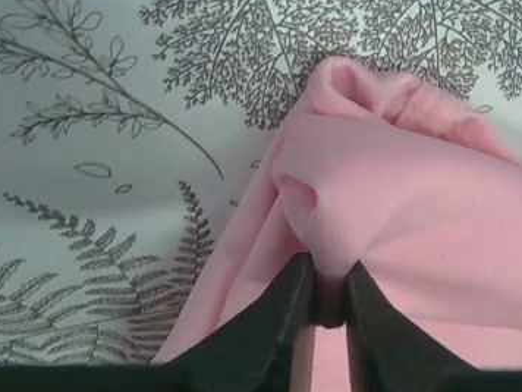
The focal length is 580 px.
Only counting the approach direction, the pink cloth at (x=521, y=269) is forward of the fingertip plane by 0.9 centimetres.
Relative to my fingers, the pink cloth at (x=521, y=269) is on my right.
